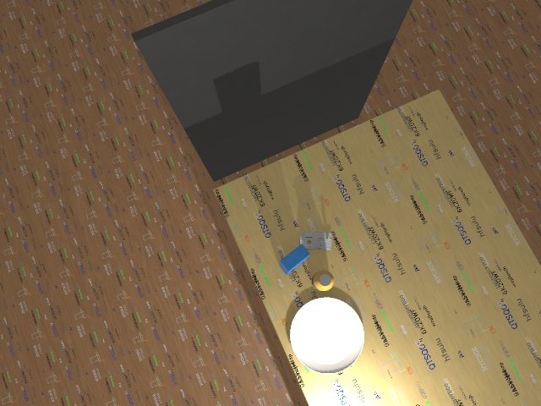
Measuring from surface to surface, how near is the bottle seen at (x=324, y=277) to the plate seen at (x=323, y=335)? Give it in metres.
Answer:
0.017 metres
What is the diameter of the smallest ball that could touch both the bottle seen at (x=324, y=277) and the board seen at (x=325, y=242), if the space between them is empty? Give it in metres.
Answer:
0.061 metres
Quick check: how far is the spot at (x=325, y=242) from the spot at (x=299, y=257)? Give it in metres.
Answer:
0.232 metres
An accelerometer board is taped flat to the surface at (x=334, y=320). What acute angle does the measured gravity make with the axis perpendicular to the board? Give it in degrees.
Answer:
0 deg
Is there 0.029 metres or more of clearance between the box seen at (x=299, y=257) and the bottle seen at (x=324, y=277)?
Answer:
yep
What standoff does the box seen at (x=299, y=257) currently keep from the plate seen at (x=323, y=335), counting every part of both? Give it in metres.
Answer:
0.093 metres
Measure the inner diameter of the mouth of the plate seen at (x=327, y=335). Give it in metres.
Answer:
0.195 metres
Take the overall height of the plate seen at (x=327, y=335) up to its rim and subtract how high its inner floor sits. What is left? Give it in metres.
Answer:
0.016 metres
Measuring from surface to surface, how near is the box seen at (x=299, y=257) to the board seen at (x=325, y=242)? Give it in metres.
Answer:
0.011 metres
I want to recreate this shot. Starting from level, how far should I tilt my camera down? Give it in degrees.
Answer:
78 deg
